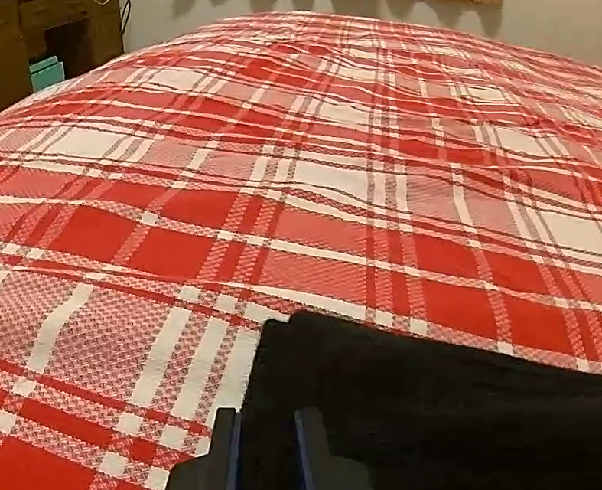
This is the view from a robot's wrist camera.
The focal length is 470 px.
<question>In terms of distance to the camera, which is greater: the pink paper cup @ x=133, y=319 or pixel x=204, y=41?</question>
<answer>I can't answer that: there isn't a pink paper cup in the photo.</answer>
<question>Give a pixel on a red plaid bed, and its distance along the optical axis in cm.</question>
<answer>x=254, y=200, 23cm</answer>
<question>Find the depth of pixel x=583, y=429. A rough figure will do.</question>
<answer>12cm.</answer>
